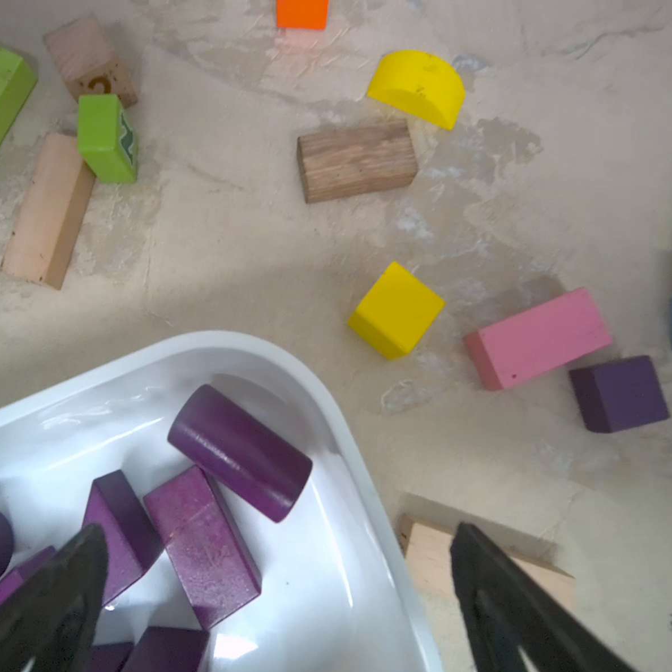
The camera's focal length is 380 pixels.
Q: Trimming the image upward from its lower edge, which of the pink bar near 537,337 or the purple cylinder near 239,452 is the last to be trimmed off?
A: the pink bar
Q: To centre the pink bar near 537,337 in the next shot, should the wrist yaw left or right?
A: right
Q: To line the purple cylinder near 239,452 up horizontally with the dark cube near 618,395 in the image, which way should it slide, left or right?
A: right
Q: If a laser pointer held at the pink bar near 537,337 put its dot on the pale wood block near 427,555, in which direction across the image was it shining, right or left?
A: left
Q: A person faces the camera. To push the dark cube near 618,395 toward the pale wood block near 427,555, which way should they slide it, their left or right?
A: right
